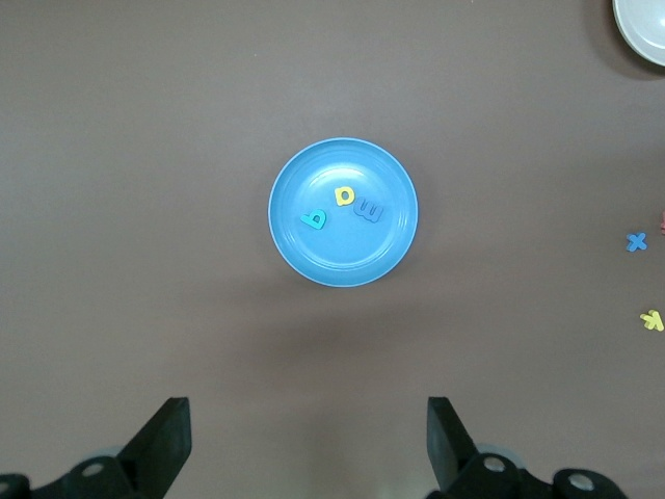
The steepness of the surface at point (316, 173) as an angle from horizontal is 9 degrees.
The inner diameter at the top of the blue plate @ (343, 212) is 0.19 m.
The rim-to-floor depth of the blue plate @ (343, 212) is 0.02 m.
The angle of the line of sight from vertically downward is 9 degrees.
